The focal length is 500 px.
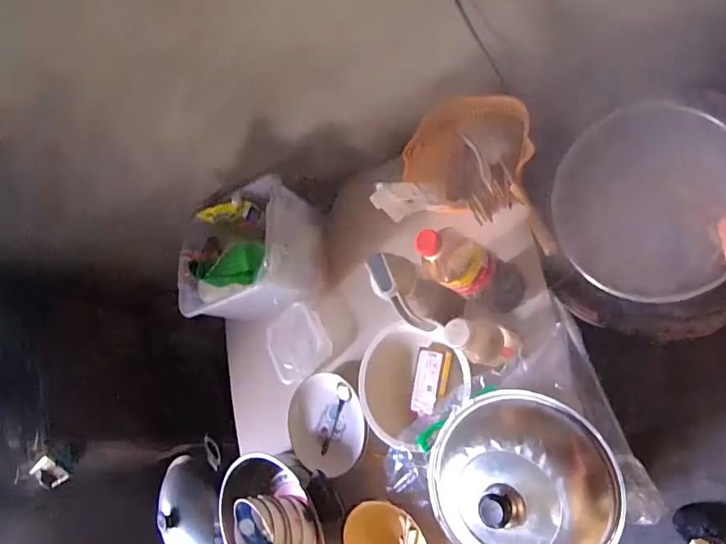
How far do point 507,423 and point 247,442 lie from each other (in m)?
0.729

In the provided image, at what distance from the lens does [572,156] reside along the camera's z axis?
749 millimetres

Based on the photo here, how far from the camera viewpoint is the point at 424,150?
867mm

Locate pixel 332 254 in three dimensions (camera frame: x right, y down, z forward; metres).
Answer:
(-0.069, -0.038, 1.112)

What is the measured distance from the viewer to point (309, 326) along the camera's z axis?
1.012 metres

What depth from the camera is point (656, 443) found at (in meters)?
1.039

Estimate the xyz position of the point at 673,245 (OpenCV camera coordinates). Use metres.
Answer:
(0.477, -0.048, 0.671)

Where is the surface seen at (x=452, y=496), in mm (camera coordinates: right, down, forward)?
(113, 325, 670)

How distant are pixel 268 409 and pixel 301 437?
11.3cm

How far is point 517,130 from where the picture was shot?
773 mm

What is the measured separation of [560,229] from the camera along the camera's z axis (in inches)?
30.25

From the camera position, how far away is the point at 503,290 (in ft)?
2.502

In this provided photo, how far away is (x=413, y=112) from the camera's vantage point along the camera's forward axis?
0.916 metres

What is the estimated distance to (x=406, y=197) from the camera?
0.816 metres
